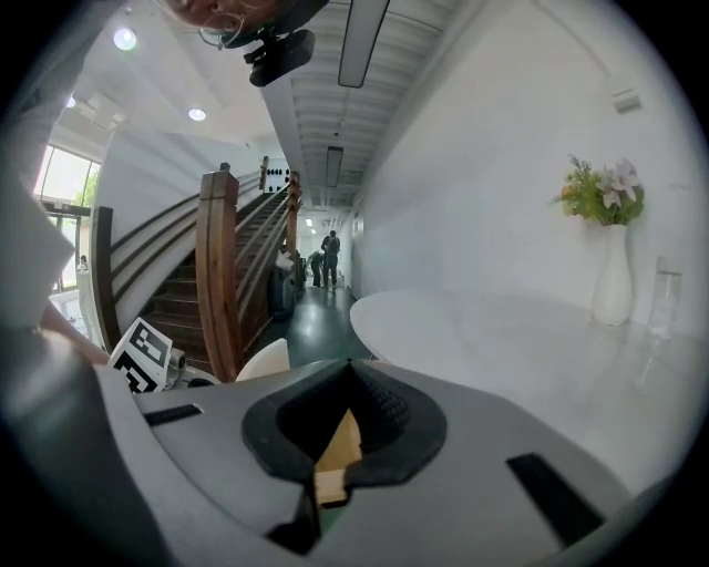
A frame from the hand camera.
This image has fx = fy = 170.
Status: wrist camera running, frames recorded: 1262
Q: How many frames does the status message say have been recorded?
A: 1262 frames
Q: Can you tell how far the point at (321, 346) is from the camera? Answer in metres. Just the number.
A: 1.69
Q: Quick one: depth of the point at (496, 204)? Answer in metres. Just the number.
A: 0.54
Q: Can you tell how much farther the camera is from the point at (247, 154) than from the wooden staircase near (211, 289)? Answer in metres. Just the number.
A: 2.58
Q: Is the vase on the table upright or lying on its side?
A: The vase is standing upright.
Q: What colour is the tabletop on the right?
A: The tabletop is white.
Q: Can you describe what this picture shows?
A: A fisheye view past a grey and black gripper shows a bright indoor space with a staircase on the left, a hallway with people in the distance, and a white table holding a vase on the right.
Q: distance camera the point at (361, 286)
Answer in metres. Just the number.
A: 3.13
